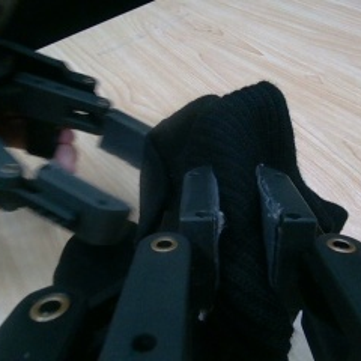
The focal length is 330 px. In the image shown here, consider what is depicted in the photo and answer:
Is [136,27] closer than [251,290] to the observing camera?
No

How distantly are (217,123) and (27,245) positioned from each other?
217 millimetres

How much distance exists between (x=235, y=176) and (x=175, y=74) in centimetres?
31.5

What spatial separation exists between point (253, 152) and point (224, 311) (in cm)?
4.4

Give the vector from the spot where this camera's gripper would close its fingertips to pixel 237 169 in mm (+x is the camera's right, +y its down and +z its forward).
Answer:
(0, -10, -22)

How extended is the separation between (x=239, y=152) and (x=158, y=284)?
0.155 ft

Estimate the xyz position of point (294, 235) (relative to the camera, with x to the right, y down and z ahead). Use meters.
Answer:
(0.026, 0.012, 0.073)

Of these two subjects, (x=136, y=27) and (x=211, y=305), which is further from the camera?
(x=136, y=27)

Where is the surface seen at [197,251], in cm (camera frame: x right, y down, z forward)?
(0.4, 1.7, 7.6)

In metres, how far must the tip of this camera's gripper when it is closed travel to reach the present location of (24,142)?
0.141

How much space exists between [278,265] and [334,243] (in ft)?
0.046

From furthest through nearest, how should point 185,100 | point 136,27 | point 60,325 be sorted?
point 136,27 > point 185,100 > point 60,325

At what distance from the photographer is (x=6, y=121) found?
188mm

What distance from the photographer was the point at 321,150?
0.276m

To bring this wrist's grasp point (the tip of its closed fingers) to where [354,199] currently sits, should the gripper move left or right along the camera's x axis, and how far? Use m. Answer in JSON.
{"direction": "right", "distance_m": 0.117}

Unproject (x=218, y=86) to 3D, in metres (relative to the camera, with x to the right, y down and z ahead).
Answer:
(0.042, -0.102, 0.352)

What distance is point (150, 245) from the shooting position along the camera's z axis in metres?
0.070

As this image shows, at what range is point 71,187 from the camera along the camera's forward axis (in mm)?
119

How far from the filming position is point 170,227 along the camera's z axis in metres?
0.093

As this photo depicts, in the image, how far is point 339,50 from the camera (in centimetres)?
36.8

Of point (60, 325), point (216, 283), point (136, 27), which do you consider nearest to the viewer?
point (60, 325)

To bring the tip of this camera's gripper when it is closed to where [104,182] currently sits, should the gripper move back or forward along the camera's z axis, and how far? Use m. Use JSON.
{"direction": "forward", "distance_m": 0.177}

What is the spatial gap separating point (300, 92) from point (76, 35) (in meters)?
0.331

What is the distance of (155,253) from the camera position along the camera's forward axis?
67 millimetres

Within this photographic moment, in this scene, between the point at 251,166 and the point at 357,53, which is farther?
the point at 357,53

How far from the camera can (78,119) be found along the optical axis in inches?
7.09

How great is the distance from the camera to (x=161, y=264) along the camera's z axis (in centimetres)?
6.4
